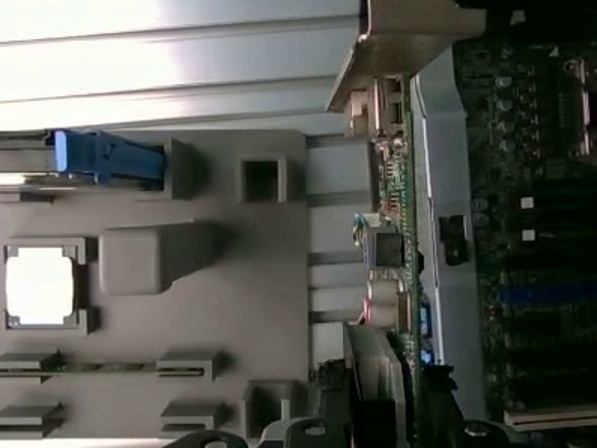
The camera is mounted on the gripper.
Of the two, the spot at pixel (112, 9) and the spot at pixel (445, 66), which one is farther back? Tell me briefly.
The spot at pixel (112, 9) is the more distant one.
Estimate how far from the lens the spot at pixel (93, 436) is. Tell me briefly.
Depth: 0.416 meters.
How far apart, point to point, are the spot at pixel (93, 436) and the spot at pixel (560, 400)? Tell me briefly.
About 0.313 meters, straight-line.
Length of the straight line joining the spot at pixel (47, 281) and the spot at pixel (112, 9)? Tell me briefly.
About 0.187 meters, straight-line.
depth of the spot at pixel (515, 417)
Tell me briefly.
About 0.366 meters.
